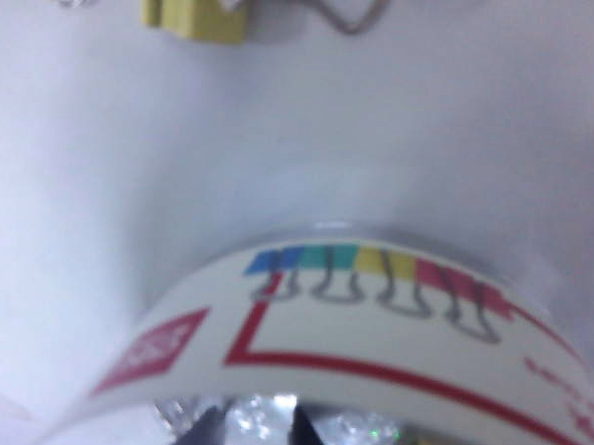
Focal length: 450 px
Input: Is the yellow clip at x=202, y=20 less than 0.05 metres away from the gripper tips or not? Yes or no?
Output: No
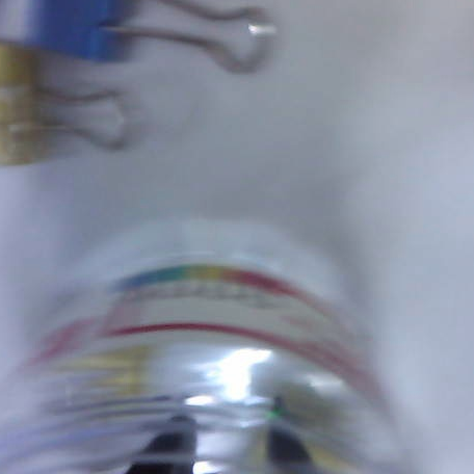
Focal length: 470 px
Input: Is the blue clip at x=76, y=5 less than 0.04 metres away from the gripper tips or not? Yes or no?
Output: No
